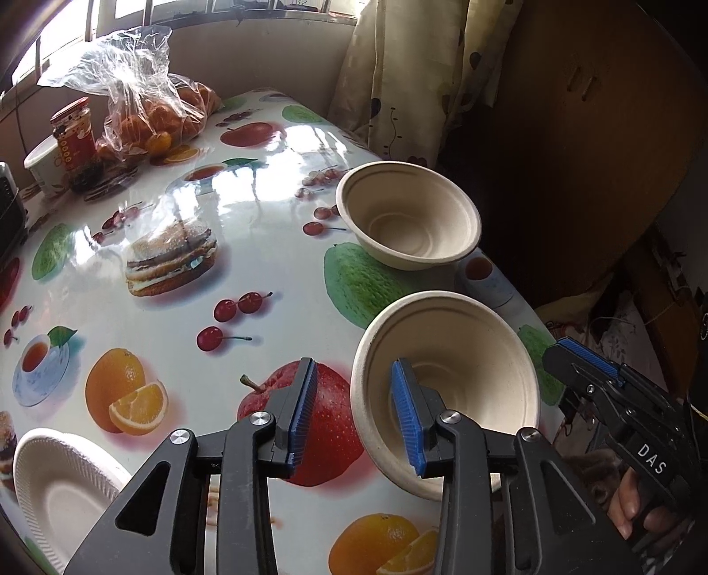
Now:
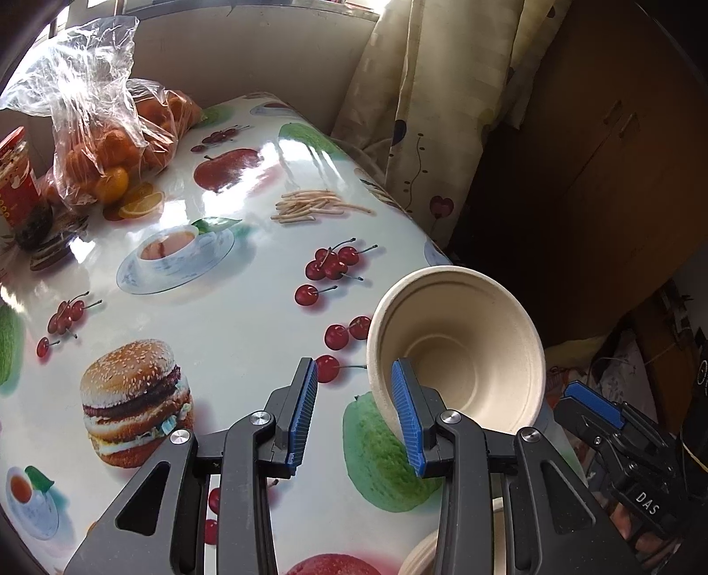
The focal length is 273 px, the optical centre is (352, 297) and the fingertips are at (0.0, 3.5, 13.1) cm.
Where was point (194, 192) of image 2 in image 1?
[221, 148]
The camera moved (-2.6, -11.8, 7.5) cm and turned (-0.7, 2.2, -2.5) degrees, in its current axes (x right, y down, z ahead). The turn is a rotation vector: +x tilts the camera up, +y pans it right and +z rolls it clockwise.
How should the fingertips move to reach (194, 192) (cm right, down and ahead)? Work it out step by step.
Match in image 1: (221, 148)
Lens distortion: too large to triangulate
Depth by eye ≈ 22.7 cm
Right of the camera ≈ -16.0 cm
Down from the camera ≈ -10.6 cm
Offset = (right, down, depth) - fingertips = (-16.0, -10.6, 22.7) - (0.0, 3.5, 13.1) = (-16.0, -14.1, 9.6) cm
Would the fingertips close on that exact spot? no
